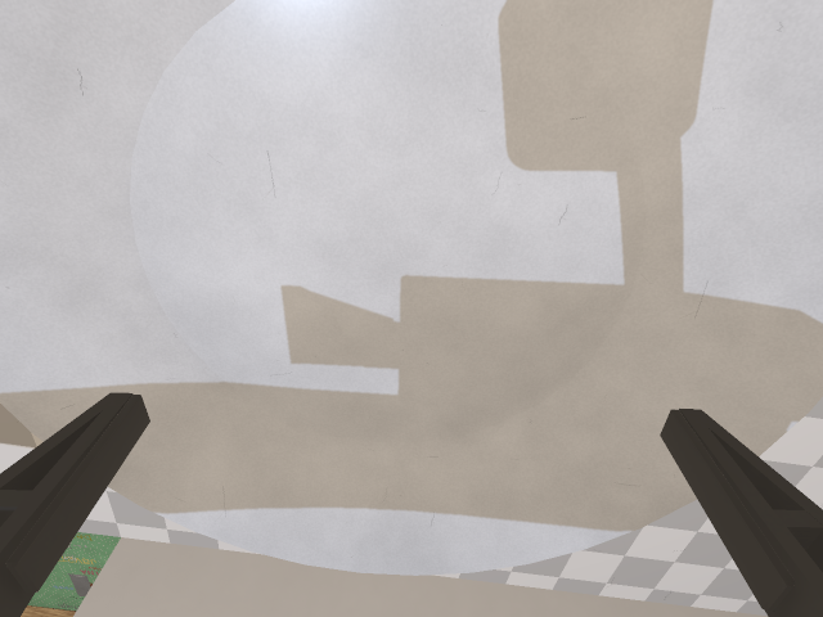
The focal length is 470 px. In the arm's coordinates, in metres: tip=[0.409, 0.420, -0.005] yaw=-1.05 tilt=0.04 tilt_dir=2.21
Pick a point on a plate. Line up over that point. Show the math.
Plate: pixel (412, 259)
Spot straight below the gripper: (417, 275)
Gap right in the image ≈ -0.001 m
Gap up in the image ≈ 0.005 m
Image right, in the arm's axes = (cos(yaw), sin(yaw)) = (cos(-1.05), sin(-1.05)) = (0.498, -0.867)
Image up, in the arm's axes = (-sin(yaw), cos(yaw)) = (0.867, 0.498)
Move = gap right · image right + gap up · image up = -0.001 · (0.498, -0.867) + 0.005 · (0.867, 0.498) = (0.004, 0.003) m
New position = tip + move = (0.409, 0.420) + (0.004, 0.003) = (0.413, 0.423) m
Length of the move = √(0.004² + 0.003²) = 0.005 m
Already lined up (within 0.02 m)? 0.005 < 0.02, so yes
